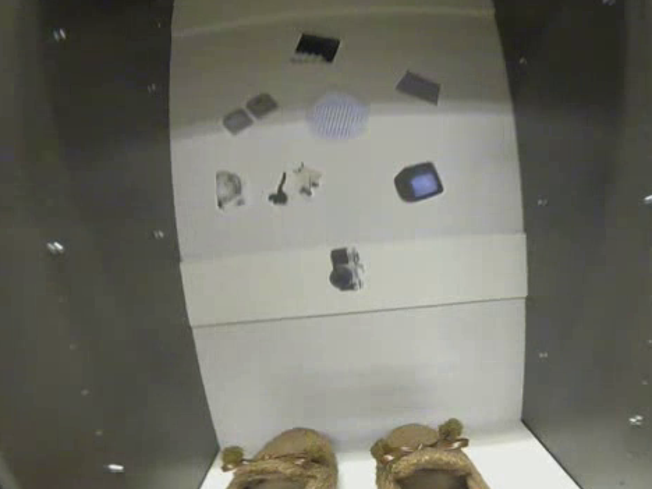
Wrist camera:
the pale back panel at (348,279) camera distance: 42.2 centimetres
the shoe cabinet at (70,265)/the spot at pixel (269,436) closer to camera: The shoe cabinet at (70,265)
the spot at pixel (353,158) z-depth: 42.8 centimetres
